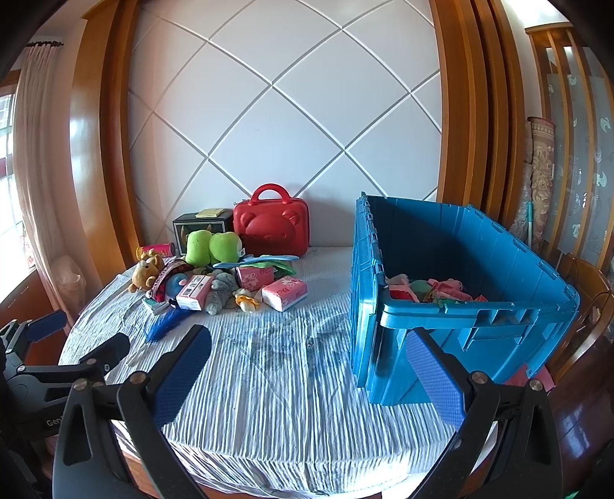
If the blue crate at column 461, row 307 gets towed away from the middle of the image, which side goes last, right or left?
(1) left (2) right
(1)
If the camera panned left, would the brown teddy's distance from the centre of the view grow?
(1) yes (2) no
(2)
